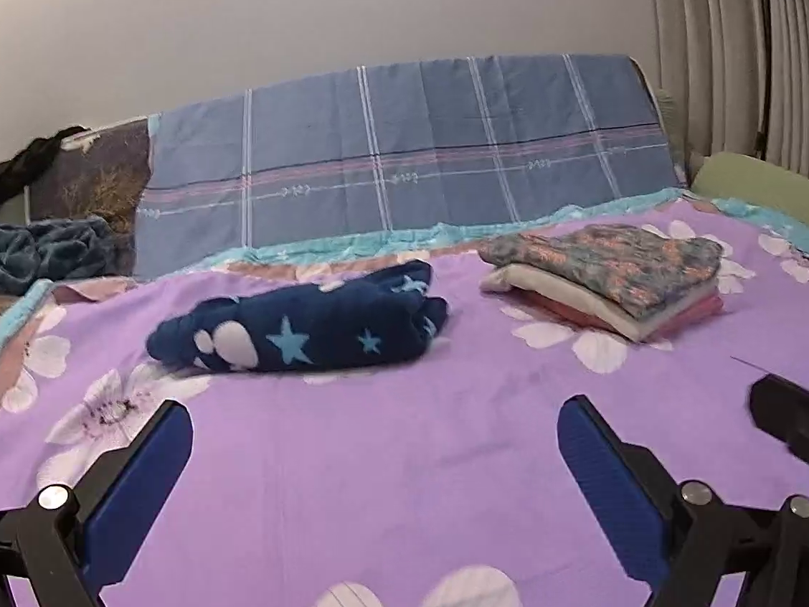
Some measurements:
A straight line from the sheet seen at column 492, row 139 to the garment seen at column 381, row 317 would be 0.771 m long.
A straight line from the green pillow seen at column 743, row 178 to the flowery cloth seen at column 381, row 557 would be 1.286 m long.
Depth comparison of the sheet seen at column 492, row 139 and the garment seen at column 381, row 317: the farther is the sheet.
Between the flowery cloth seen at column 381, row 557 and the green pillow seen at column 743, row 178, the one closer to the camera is the flowery cloth.
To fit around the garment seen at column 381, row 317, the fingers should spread 0.100 m.
